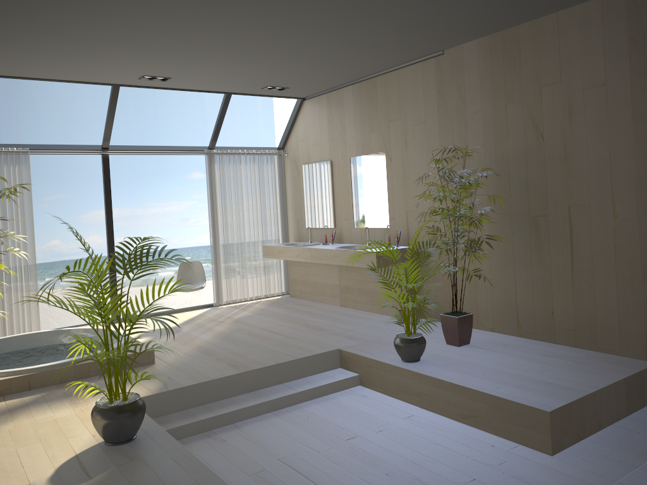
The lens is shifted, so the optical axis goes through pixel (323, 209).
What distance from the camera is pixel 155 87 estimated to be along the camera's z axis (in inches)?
254

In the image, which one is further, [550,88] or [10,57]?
[10,57]

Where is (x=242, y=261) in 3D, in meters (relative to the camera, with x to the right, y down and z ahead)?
(-1.11, 0.71, 7.62)

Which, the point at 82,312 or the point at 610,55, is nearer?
the point at 82,312

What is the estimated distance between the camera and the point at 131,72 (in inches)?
225

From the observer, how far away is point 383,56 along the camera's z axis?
567cm

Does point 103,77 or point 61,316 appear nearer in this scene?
point 103,77

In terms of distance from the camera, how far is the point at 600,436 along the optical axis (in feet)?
11.6

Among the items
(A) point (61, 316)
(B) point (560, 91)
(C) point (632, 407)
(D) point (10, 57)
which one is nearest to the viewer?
(C) point (632, 407)

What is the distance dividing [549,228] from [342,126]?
10.00 ft

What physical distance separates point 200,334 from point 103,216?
464 inches

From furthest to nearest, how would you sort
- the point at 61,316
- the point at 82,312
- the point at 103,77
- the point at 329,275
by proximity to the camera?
the point at 61,316 → the point at 329,275 → the point at 103,77 → the point at 82,312

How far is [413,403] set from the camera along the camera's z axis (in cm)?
424

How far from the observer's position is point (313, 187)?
753 centimetres

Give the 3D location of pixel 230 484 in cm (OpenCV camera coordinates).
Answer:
(-53, 157, 319)

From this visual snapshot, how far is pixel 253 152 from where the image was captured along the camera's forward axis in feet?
25.5

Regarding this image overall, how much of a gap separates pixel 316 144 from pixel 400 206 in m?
1.79

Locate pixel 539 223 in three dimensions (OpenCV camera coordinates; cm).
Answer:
(185, 13, 480)

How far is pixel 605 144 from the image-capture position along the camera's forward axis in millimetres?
4299

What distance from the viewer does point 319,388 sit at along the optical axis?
452cm

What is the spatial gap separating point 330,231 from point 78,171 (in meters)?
11.5

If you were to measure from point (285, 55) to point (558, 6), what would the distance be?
244 cm

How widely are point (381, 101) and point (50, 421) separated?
449 centimetres
